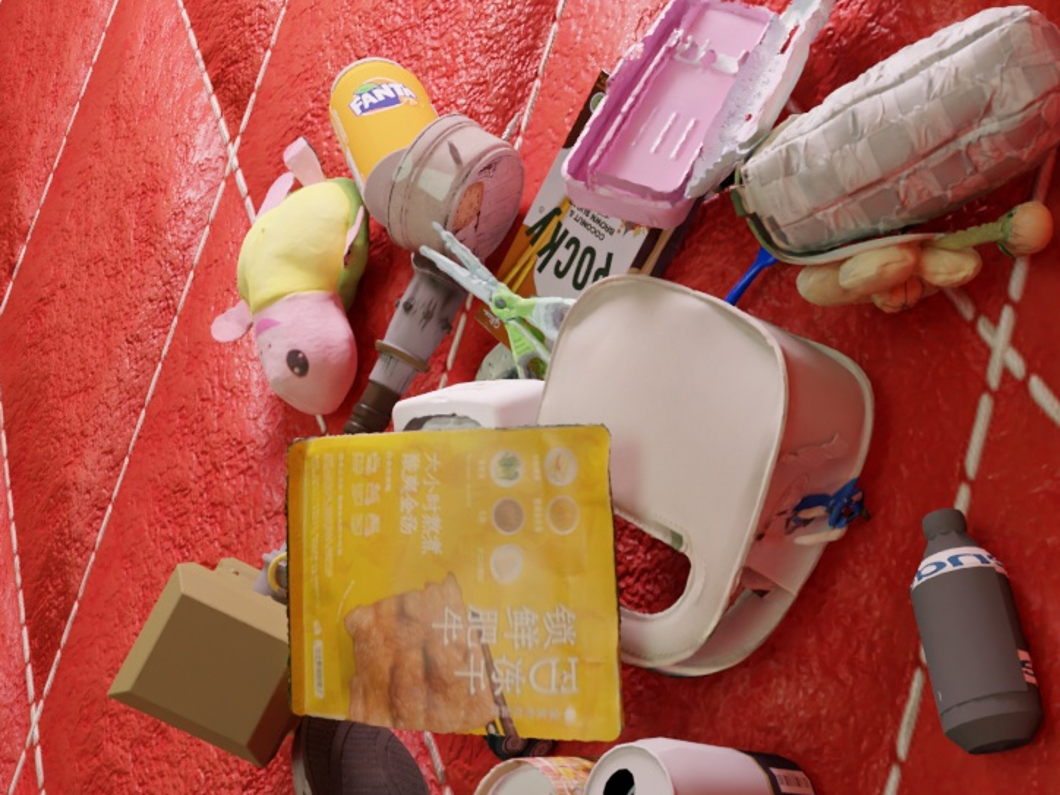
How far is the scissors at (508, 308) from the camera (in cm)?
86.1
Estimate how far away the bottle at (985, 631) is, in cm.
61.6
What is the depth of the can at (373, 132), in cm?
104.5
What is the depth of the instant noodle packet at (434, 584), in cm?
74.4
